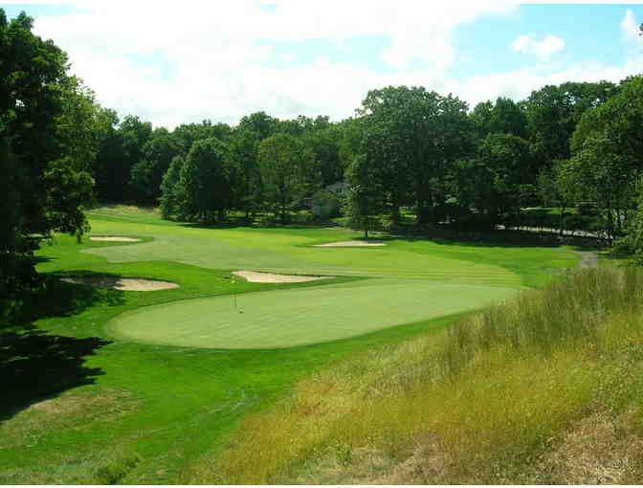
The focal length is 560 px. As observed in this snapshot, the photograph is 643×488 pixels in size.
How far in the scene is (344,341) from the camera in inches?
713

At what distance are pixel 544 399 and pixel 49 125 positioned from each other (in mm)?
21700

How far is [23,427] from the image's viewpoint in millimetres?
12023

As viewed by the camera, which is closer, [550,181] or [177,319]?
[177,319]

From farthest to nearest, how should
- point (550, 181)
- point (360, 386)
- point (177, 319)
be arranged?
point (550, 181), point (177, 319), point (360, 386)

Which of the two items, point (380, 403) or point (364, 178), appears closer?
point (380, 403)

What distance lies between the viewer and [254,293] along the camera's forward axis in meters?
27.8

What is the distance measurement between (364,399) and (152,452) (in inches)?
159

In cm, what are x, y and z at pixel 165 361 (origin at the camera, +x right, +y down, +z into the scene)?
(-459, 344, 1644)

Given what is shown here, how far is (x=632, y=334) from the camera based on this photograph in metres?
9.98

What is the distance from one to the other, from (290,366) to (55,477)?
7369 millimetres

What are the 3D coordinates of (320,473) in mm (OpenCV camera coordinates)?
(-19, 2964, 7250)

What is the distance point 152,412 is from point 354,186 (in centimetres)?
5855

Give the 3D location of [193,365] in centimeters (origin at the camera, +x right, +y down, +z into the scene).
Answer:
(-367, 348, 1609)

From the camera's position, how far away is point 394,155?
70312mm

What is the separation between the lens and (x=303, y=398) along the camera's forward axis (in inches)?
470

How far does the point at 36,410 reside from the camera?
13078mm

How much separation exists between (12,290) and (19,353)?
4.94 meters

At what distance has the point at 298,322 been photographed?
20.5 meters

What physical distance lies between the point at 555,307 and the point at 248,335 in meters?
10.2

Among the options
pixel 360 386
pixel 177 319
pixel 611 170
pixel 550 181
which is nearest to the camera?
pixel 360 386

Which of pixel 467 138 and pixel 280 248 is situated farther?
pixel 467 138

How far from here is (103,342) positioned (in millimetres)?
19000
